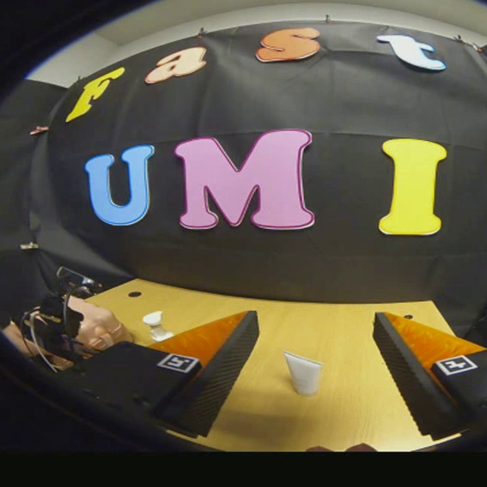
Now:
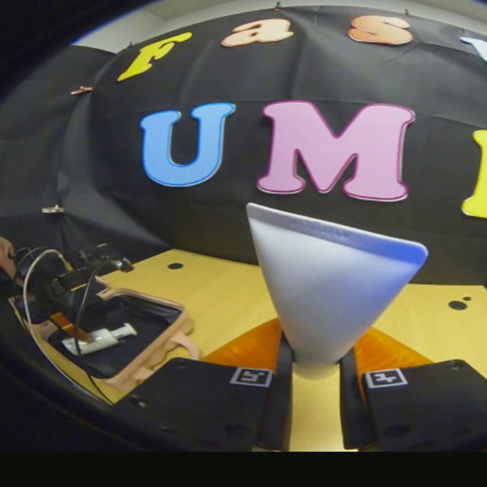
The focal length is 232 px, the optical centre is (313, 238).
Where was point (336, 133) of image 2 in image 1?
[237, 167]
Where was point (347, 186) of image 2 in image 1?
[254, 218]
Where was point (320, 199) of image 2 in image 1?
[235, 231]
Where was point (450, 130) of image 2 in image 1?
[358, 146]
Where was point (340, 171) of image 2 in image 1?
[245, 203]
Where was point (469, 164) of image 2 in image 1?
[384, 179]
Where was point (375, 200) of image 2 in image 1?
[283, 229]
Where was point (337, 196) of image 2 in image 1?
[249, 227]
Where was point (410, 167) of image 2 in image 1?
[315, 191]
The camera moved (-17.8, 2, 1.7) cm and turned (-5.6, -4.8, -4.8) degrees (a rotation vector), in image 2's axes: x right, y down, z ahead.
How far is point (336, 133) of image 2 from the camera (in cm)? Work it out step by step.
Match in image 1: (237, 167)
Lens distortion: too large to triangulate
Depth by eye ≈ 49.4 cm
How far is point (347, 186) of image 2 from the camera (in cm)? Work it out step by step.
Match in image 1: (254, 218)
Lens distortion: too large to triangulate
Depth by eye ≈ 55.4 cm
